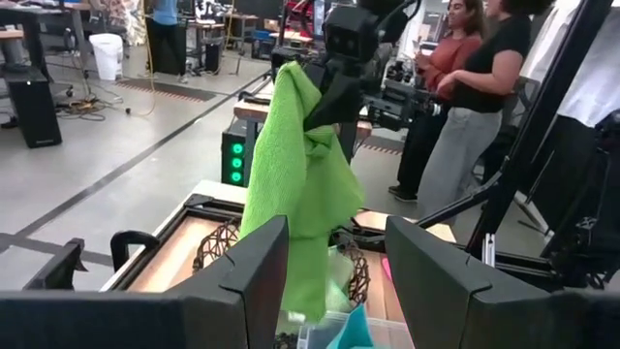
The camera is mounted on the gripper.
- Based on this wrist cam shot, is the green towel @ (304, 184) left of where the TCP is now?
[A] No
[B] Yes
- B
- How far in front of the tool tip does the green towel @ (304, 184) sit along the gripper's pointing direction, ignoring sideways offset?
[A] 9.0 inches
[B] 19.1 inches
[C] 40.5 inches
- A
